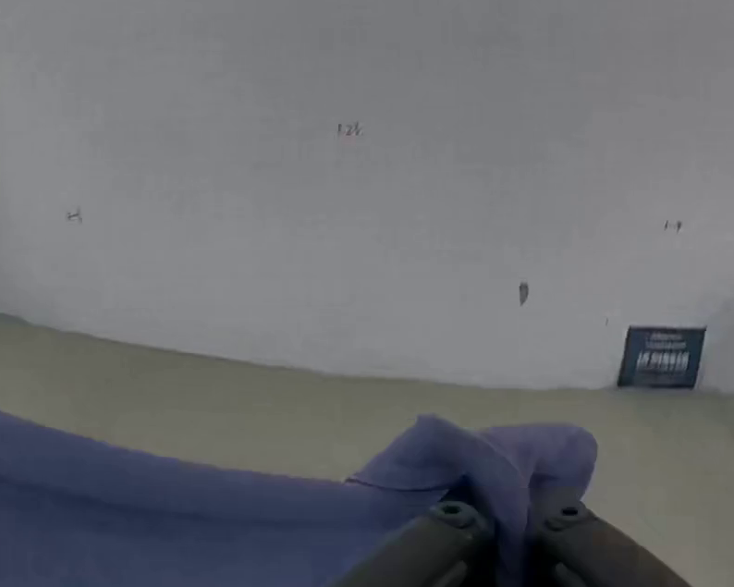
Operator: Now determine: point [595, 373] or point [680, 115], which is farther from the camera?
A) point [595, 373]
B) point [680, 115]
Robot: A)
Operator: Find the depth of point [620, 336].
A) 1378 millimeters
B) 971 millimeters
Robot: B)
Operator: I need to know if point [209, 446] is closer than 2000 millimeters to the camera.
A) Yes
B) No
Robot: A)
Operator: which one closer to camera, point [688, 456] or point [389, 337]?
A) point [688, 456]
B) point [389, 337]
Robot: A)
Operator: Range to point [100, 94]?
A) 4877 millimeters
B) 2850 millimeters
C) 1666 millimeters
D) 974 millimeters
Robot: D)
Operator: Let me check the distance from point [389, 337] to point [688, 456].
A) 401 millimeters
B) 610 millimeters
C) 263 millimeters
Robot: B)
